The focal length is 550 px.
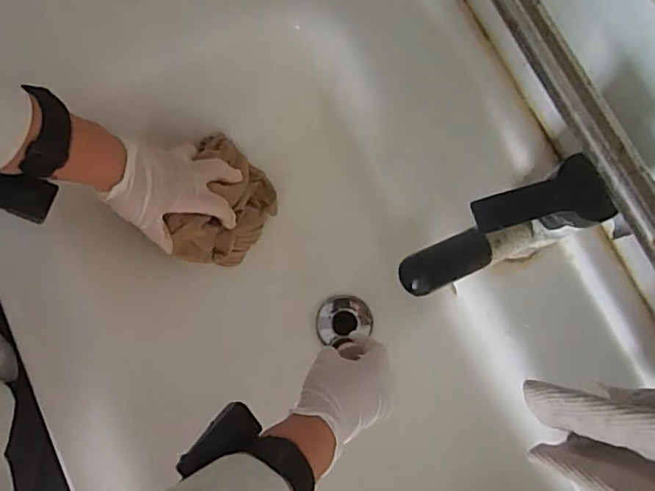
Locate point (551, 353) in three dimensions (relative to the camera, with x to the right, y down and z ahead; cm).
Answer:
(18.9, 9.1, 46.1)

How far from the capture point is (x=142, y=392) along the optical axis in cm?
54.3

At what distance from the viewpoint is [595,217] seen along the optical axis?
0.32m

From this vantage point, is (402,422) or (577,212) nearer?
(577,212)

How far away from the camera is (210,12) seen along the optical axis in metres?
0.56

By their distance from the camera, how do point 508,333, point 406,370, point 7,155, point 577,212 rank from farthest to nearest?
point 406,370
point 508,333
point 7,155
point 577,212

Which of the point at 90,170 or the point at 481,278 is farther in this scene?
the point at 481,278

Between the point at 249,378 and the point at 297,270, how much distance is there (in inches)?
5.16

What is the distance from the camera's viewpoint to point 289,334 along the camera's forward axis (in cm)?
61.1

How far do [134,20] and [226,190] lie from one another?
0.20 m

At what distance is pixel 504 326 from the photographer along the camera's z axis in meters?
0.48

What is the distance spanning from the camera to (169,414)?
0.54 m

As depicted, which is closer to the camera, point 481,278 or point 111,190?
point 111,190

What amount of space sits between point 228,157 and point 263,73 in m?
0.09

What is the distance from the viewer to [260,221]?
0.59 meters

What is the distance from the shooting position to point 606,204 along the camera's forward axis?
32.0 centimetres

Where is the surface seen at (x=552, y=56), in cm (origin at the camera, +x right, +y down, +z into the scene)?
(10.3, -8.6, 24.9)

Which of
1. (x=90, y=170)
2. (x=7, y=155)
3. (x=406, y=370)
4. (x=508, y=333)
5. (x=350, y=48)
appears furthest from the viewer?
(x=406, y=370)

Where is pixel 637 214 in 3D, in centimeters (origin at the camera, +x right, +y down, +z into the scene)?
(13.5, -1.4, 23.8)

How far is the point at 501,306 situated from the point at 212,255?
29.4cm

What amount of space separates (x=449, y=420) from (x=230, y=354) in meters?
0.24

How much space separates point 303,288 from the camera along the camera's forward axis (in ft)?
2.05

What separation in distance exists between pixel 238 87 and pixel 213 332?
266 millimetres
